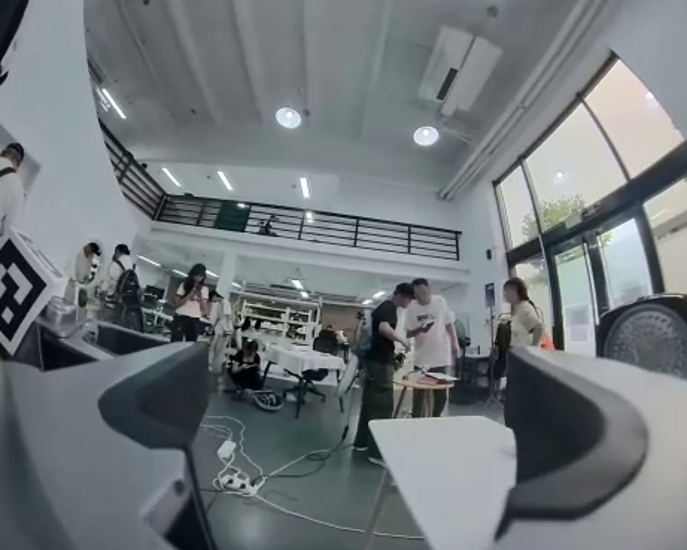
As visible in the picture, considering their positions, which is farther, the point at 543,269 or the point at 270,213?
the point at 270,213

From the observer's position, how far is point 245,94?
403.8cm

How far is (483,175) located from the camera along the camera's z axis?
4175 mm

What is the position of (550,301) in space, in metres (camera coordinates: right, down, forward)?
(3.166, 0.527, 2.739)

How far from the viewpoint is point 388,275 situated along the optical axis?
4.764 meters

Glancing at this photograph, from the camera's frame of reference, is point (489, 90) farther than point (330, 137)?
No

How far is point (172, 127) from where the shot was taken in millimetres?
4780

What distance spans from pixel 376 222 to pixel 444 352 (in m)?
3.530

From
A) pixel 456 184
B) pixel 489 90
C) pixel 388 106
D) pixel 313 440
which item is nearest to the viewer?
pixel 313 440

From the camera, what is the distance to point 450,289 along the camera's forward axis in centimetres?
546.7

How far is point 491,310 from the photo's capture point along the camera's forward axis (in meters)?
3.625

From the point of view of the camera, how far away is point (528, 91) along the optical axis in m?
2.170

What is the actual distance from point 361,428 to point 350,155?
545.2 centimetres

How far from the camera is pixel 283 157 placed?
4.983m

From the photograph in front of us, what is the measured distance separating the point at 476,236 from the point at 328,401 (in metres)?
4.400

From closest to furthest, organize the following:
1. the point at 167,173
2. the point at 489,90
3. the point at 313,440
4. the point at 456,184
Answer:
the point at 313,440 < the point at 489,90 < the point at 456,184 < the point at 167,173

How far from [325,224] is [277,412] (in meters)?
3.788

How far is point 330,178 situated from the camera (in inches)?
217.85

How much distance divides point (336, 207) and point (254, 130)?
3093 millimetres

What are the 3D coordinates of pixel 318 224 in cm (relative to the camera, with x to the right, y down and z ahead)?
(-58.9, -115.8, 504.7)

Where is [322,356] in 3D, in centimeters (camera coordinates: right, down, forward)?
(-27.3, 107.6, 291.0)

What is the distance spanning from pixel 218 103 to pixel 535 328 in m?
7.295

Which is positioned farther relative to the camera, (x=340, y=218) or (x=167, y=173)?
(x=167, y=173)
